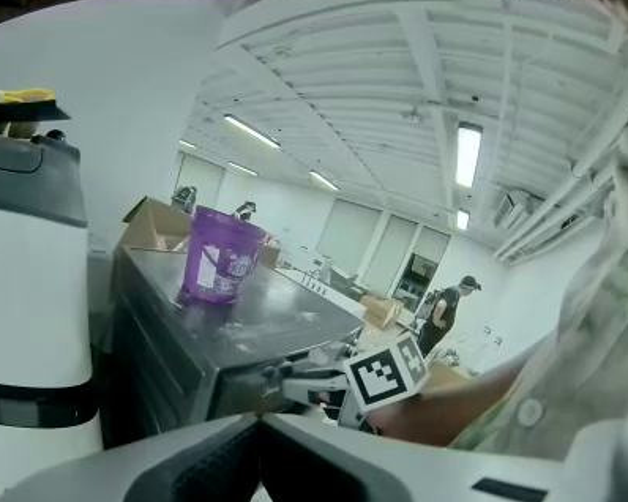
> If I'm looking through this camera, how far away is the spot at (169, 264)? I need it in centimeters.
56.3
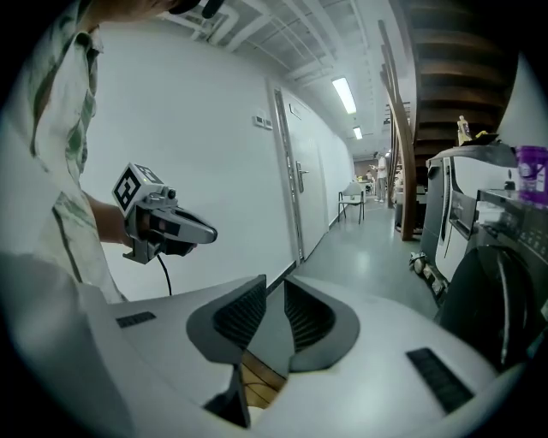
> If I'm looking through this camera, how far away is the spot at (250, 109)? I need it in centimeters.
91.0
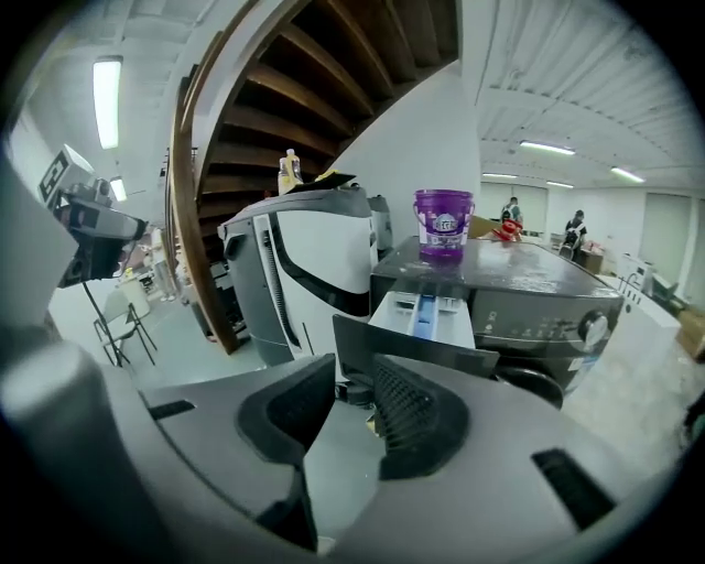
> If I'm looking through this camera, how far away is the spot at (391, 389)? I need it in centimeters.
9.5
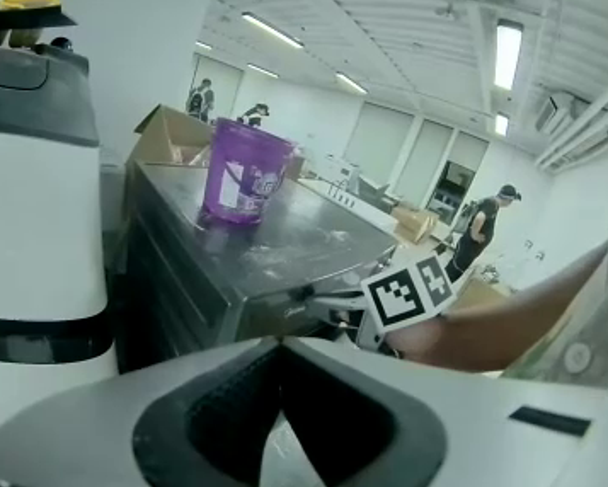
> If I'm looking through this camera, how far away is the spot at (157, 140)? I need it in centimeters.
95.8
